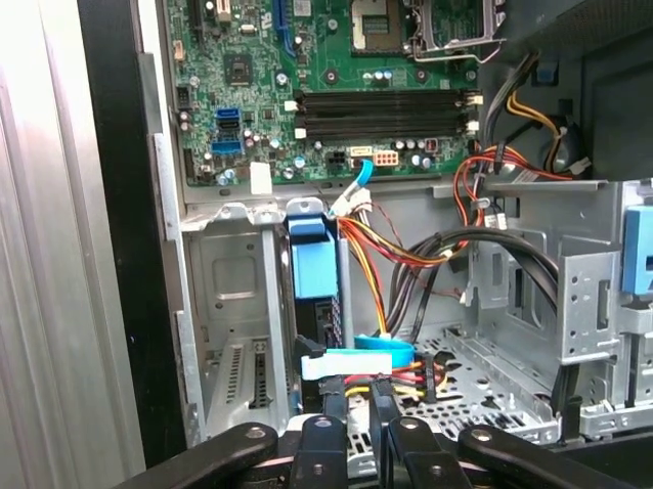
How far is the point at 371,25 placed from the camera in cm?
32.8

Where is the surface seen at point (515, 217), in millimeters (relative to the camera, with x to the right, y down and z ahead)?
(153, -22, 327)

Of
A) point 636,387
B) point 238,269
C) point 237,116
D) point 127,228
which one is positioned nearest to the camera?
point 127,228

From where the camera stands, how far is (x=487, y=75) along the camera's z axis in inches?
14.13

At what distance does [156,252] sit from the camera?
0.17 metres

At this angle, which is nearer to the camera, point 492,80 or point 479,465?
point 479,465

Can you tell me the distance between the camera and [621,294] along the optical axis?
225 millimetres

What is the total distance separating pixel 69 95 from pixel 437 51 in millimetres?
298

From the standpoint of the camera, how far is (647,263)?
0.708ft

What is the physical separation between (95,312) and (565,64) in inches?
18.60

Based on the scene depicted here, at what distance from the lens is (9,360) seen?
0.34m

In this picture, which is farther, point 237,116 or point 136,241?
point 237,116

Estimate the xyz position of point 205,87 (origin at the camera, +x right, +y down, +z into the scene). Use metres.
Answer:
(-0.094, -0.122, 0.314)

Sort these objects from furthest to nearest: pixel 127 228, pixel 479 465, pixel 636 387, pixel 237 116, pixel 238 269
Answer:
1. pixel 238 269
2. pixel 237 116
3. pixel 636 387
4. pixel 127 228
5. pixel 479 465

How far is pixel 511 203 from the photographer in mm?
331

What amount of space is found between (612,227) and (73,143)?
38.3 centimetres

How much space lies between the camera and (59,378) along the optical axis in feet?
1.13

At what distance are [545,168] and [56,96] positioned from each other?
0.41m

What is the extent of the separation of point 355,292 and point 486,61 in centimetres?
23.2

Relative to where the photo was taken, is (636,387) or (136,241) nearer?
(136,241)

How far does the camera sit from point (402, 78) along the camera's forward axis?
1.107 feet

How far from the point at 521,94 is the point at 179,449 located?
38.4 cm

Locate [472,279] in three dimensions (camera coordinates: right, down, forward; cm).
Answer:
(11.7, 2.8, 32.4)
